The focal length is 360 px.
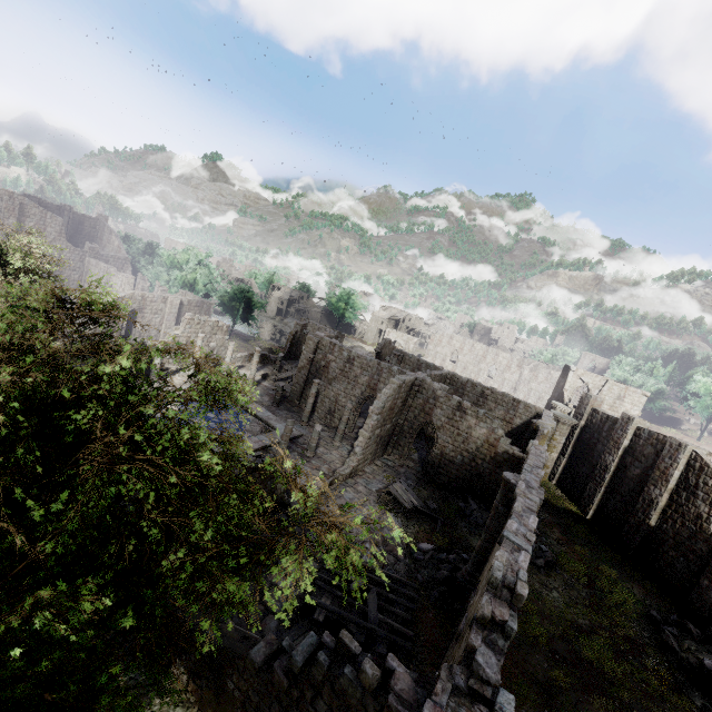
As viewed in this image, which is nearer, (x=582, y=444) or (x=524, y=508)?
(x=524, y=508)

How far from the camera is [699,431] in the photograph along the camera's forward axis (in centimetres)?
6700

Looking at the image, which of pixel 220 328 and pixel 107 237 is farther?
pixel 107 237

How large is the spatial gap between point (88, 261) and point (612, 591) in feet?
220

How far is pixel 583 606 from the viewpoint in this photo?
1780 centimetres

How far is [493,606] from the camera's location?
7824 mm

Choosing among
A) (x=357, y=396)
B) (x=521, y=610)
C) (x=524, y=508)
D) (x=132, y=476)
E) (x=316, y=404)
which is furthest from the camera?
(x=316, y=404)

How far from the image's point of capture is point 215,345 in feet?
116

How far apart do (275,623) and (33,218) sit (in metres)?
56.6

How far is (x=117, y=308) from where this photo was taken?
7.06 metres

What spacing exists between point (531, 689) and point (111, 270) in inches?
2300

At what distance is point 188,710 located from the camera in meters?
9.98

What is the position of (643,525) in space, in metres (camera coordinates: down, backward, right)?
(10.87, -22.81, 18.43)

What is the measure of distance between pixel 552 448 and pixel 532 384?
125 ft

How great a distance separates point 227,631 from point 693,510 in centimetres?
2551

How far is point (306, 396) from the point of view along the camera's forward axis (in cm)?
3300

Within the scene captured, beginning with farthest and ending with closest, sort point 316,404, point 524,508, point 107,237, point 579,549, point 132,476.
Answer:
point 107,237 → point 316,404 → point 579,549 → point 524,508 → point 132,476

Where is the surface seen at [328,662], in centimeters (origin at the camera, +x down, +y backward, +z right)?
(689, -801, -61)

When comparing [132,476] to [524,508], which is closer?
[132,476]

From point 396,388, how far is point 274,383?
627 inches

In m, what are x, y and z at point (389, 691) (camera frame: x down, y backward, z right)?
(6.78, -7.19, 0.69)

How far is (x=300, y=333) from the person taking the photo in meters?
45.3

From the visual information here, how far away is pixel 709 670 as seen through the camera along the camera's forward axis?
48.3 feet
